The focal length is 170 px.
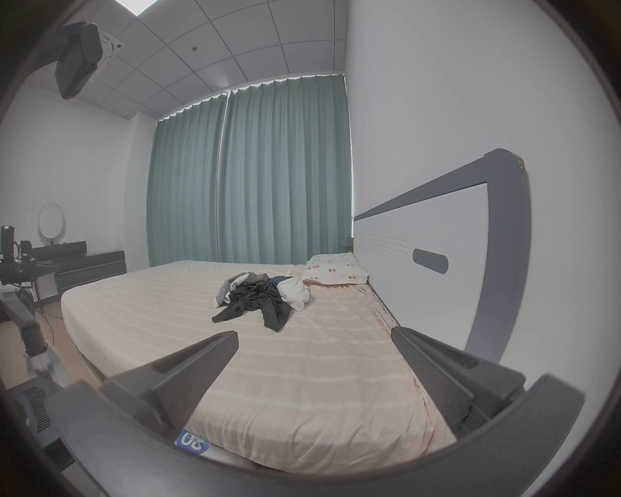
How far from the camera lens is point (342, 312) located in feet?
2.23

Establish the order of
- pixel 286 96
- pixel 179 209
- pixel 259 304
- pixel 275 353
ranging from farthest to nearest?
pixel 179 209 > pixel 286 96 > pixel 259 304 > pixel 275 353

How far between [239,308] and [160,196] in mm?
2813

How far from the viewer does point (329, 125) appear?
176.2cm

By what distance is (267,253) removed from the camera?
2.03 metres

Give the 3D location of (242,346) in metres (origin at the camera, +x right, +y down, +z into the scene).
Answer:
(-0.205, 0.297, 0.448)

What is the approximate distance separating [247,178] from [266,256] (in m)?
1.00

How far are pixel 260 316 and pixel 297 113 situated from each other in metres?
2.29

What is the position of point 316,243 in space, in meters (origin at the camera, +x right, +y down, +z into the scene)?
(0.082, -0.057, 1.971)

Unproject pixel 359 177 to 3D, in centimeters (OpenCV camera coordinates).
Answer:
(42.8, -61.1, 134.7)

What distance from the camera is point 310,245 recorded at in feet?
6.49

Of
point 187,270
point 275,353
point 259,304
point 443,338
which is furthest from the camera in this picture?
point 187,270

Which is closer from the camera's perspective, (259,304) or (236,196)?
(259,304)

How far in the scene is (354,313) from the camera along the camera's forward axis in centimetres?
66.0

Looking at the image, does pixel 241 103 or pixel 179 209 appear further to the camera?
pixel 179 209

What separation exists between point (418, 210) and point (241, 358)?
0.63 meters

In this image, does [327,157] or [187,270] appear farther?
[327,157]

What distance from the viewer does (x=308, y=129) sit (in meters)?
1.79

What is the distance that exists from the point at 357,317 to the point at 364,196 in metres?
0.88

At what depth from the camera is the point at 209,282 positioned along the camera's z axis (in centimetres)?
103.4

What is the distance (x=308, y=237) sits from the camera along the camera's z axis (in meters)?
1.97

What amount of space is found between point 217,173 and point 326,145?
4.806ft

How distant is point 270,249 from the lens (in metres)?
2.02
